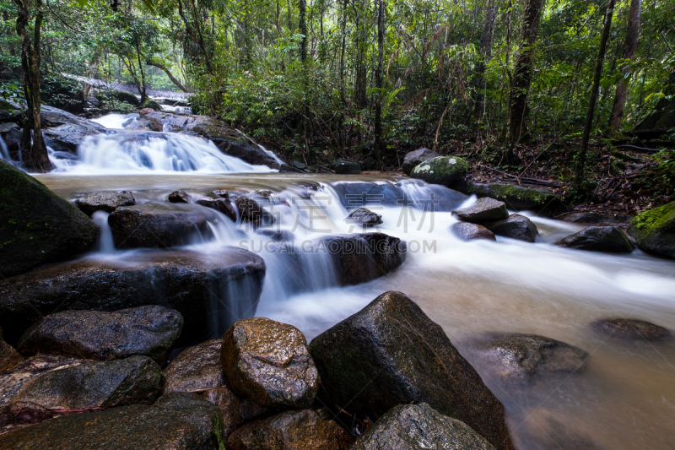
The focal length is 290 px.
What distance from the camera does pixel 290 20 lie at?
1792 centimetres

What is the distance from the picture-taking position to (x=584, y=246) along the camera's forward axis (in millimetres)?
5406

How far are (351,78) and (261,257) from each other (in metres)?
12.5

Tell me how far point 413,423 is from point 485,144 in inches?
395

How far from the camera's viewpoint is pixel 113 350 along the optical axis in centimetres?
209

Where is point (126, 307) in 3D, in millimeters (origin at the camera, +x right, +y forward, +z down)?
(-1792, 2488, 701)

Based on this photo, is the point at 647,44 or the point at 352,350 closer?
the point at 352,350

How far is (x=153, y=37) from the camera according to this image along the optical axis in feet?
49.8

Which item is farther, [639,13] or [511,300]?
[639,13]

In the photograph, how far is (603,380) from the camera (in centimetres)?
237

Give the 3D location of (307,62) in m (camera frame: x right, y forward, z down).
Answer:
(-1.07, 10.50, -5.82)

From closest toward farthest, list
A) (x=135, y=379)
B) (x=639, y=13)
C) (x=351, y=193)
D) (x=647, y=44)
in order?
(x=135, y=379), (x=351, y=193), (x=639, y=13), (x=647, y=44)

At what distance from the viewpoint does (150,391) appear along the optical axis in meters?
1.82

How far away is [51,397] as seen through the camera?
63.1 inches

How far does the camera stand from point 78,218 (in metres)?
2.91

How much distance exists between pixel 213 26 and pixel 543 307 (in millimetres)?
16700

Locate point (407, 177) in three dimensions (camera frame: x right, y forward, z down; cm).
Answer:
(219, 914, -147)

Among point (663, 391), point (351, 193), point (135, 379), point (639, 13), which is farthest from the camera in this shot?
point (639, 13)

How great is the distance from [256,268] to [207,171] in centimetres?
670

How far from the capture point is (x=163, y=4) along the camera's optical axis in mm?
12617

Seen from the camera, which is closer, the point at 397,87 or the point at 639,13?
the point at 639,13

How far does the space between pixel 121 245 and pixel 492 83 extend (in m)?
11.4

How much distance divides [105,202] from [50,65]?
16.3 m
